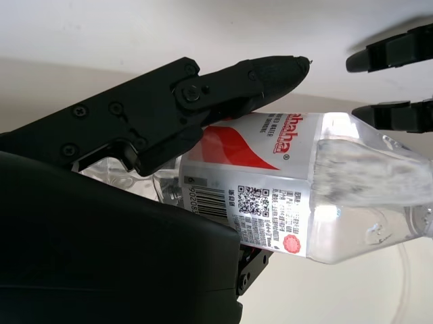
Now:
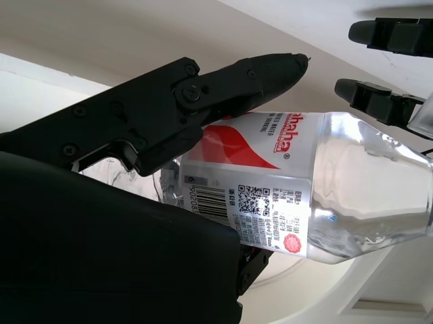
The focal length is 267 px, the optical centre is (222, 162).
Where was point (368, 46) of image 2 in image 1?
[369, 71]
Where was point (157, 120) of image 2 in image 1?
moved
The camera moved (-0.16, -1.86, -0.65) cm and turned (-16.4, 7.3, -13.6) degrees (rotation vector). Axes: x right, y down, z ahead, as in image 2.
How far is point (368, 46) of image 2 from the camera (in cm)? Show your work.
In image 1: (369, 71)
Lens distortion: small
Without the rotation = (369, 71) rotated by (16.4, -7.3, 13.6) degrees = (370, 23)
Shift in y = 23 - 46 = -23 px
Pixels from centre = 23 - 162 = -139 px
Depth = (focal length * move down - pixels from centre * move ahead) / shift = (267 * (-1.86) - (-139) * (-0.65)) / (-23) = (-496.62 - 90.35) / (-23) = -586.97 / (-23) = 25.5 cm
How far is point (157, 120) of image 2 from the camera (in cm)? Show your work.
In image 1: it moved, so can't triangulate
Estimated depth ~ 8.2 cm
